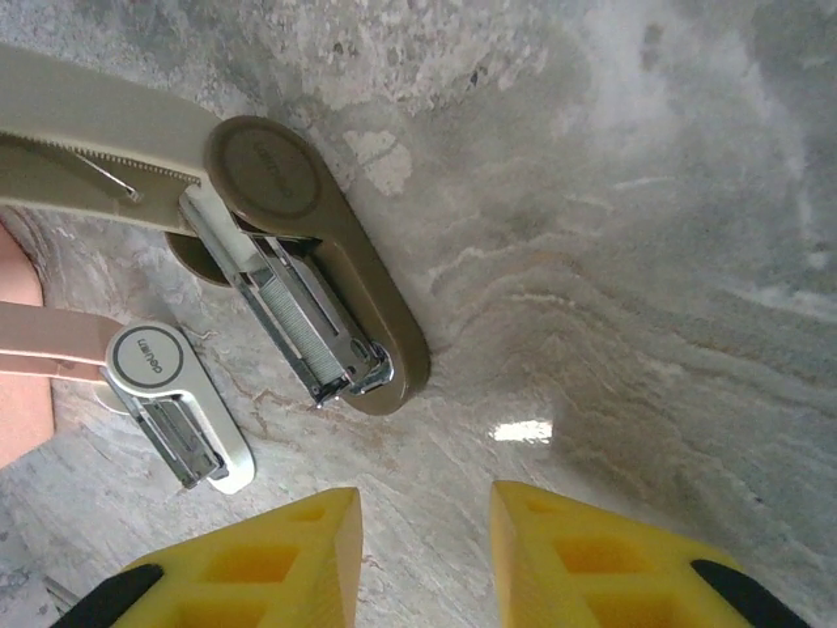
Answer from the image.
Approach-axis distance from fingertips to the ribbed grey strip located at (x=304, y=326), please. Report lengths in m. About 0.025 meters.
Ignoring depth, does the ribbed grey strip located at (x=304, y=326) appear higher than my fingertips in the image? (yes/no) Yes.
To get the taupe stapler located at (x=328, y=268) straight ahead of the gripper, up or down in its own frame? You'd move up.
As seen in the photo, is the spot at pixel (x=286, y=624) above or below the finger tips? The spot at pixel (x=286, y=624) appears below the finger tips in the photo.
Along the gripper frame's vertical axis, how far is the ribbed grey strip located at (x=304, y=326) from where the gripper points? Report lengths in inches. Go 1.0 inches up.
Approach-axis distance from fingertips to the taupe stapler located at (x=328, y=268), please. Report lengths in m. About 0.029 meters.
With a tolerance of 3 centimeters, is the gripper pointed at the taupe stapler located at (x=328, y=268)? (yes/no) No.
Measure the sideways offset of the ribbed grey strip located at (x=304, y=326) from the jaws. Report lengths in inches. 1.0 inches left, approximately.
